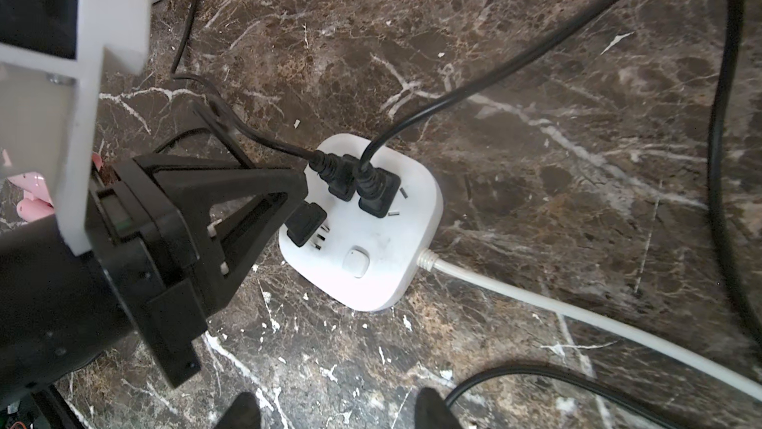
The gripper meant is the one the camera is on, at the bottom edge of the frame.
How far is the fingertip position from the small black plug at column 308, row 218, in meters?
0.130m.
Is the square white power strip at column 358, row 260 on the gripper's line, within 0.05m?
Yes.
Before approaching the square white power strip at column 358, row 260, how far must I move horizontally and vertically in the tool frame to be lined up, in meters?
Right 0.014m, then down 0.030m.
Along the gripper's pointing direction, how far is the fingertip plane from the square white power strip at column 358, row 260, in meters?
0.117m.
